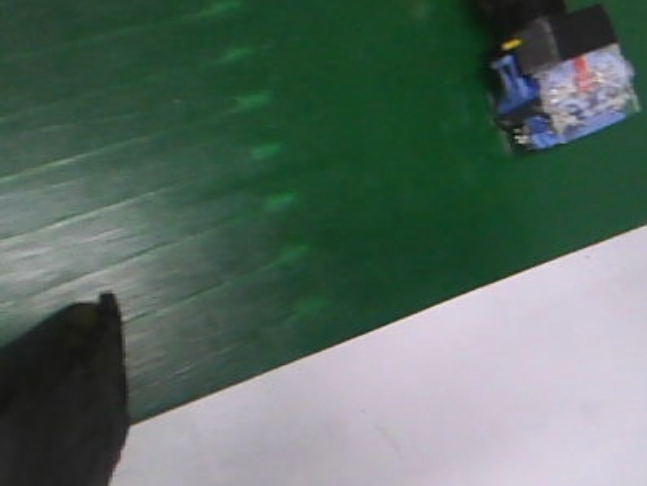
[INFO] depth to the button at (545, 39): 0.23 m
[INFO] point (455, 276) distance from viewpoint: 0.25 m
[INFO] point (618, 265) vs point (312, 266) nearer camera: point (312, 266)
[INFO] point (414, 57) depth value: 0.25 m
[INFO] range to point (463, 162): 0.25 m
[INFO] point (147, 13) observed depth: 0.22 m
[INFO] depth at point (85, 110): 0.22 m
